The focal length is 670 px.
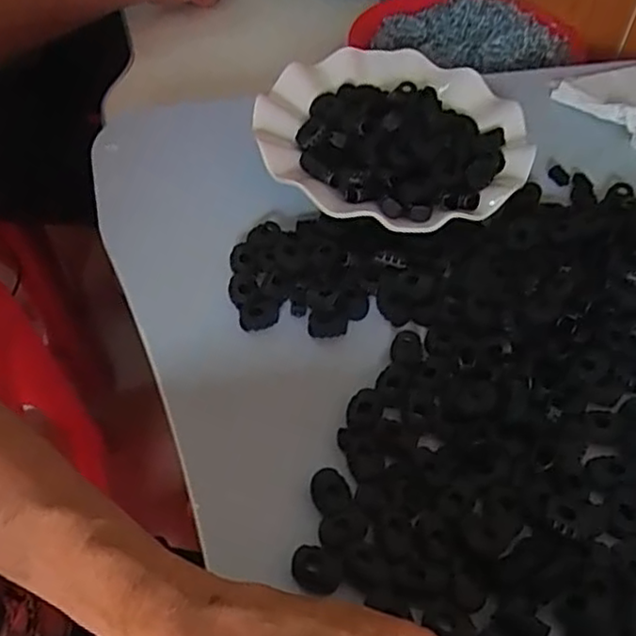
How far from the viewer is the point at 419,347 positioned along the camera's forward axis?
0.357m

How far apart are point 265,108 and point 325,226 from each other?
11.8 centimetres

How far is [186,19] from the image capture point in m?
0.767

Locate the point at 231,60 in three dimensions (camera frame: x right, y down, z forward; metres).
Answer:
(-0.088, -0.264, 0.691)

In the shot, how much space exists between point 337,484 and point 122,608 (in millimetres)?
113

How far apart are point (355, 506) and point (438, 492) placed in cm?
3.9

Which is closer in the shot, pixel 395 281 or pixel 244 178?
pixel 395 281

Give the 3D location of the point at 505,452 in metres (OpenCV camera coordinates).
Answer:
(0.089, 0.064, 0.317)

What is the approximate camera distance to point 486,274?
15.33 inches

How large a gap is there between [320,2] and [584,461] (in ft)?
2.395

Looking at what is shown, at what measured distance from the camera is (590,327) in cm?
35.6

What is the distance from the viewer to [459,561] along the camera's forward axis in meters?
0.280

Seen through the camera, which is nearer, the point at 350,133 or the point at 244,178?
the point at 350,133

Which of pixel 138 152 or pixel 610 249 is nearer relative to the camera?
pixel 610 249

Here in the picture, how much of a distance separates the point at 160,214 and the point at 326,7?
1.476 ft

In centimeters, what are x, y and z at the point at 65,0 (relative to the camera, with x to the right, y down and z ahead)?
(-27.9, -35.1, 74.5)

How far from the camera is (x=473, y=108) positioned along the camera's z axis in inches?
19.04

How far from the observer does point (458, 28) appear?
0.677m

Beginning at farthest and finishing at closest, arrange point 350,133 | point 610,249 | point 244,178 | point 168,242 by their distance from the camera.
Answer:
1. point 168,242
2. point 244,178
3. point 350,133
4. point 610,249

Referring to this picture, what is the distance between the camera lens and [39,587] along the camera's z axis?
260mm

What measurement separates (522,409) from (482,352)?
0.038 metres

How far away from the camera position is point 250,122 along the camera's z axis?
1.465ft

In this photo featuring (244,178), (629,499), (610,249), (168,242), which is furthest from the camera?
(168,242)
